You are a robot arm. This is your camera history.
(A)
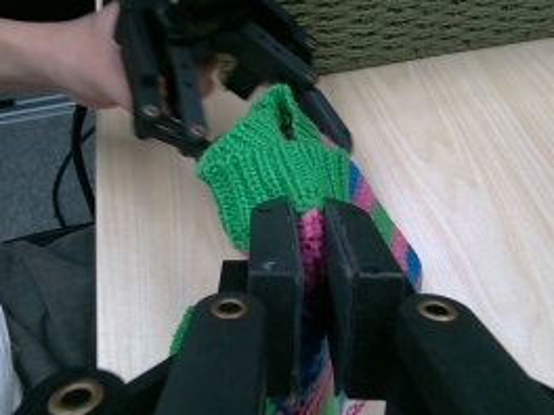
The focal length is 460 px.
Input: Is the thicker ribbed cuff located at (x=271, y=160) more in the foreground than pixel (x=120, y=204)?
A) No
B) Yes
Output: B
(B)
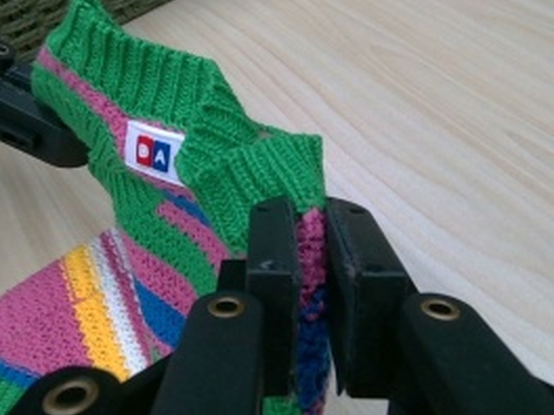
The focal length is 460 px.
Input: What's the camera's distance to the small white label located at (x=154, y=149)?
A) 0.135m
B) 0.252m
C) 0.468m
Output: A
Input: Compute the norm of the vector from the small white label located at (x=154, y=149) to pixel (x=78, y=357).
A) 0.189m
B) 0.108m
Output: B
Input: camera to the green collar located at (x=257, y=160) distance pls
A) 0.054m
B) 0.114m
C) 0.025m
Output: B
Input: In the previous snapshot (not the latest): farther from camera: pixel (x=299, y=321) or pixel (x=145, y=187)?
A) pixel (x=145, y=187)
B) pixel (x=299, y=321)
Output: A
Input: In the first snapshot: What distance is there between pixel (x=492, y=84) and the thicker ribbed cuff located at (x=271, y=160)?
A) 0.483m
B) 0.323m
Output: B
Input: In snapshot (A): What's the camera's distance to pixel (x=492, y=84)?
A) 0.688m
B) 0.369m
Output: B
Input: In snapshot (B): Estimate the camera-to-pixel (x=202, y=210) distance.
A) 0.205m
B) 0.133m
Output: B
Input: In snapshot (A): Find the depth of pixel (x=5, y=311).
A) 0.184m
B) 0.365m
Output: B
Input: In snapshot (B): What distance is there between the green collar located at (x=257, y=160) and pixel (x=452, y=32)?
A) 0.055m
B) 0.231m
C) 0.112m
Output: B
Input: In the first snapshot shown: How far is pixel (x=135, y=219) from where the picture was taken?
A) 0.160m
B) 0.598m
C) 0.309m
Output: C
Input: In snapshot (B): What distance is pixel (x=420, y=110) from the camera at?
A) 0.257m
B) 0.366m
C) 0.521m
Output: A
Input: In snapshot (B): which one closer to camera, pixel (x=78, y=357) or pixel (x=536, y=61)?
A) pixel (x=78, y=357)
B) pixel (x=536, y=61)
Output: A
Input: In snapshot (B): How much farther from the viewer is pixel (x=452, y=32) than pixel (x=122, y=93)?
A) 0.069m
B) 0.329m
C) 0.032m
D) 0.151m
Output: D
